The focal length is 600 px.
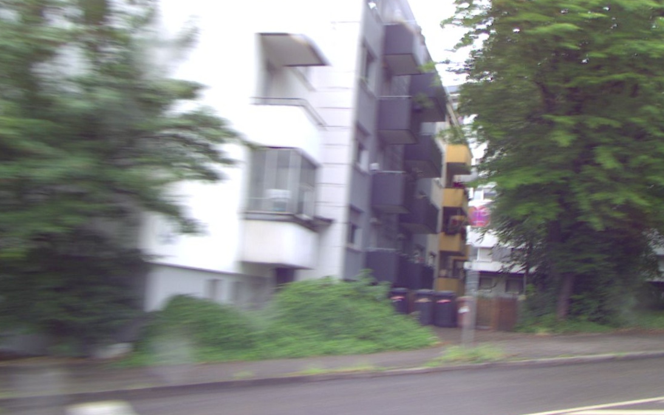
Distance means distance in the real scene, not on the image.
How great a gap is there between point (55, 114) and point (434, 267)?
98.8ft

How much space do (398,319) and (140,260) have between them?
19.9 feet

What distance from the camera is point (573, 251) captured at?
1721cm

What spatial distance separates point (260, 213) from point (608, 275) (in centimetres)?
1139

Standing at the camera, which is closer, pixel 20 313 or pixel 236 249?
pixel 20 313

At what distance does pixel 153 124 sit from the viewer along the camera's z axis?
30.2 feet

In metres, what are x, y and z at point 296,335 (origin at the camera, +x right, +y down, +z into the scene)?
(-0.72, 2.48, 11.83)

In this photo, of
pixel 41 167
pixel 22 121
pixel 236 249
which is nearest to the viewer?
pixel 41 167

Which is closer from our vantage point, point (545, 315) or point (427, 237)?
point (545, 315)

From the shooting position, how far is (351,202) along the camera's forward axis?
21249 mm

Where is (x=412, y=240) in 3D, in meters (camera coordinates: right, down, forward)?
(4.20, 1.65, 31.07)

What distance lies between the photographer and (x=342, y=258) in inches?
800

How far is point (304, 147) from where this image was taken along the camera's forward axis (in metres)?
15.7

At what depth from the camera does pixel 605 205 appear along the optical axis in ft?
48.2

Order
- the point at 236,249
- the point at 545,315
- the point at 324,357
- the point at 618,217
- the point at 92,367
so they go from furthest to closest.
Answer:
1. the point at 545,315
2. the point at 618,217
3. the point at 236,249
4. the point at 324,357
5. the point at 92,367

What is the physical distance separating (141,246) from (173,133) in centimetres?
207

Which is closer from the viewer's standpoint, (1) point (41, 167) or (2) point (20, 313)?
(1) point (41, 167)

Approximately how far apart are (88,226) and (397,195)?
1343cm

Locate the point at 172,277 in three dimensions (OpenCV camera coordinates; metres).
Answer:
(-3.26, 1.38, 12.24)

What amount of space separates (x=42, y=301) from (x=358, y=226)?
13517 millimetres

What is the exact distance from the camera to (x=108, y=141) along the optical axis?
10.1m

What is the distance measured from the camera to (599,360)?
11818mm

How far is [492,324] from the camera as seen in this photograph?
17784mm
